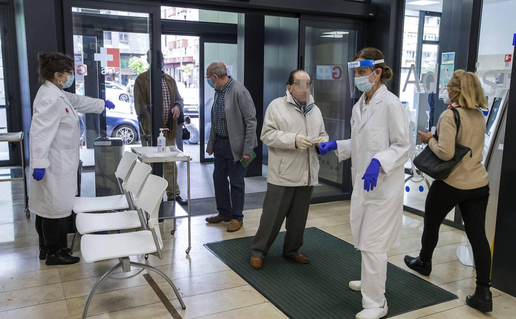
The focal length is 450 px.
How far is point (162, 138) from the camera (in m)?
3.994
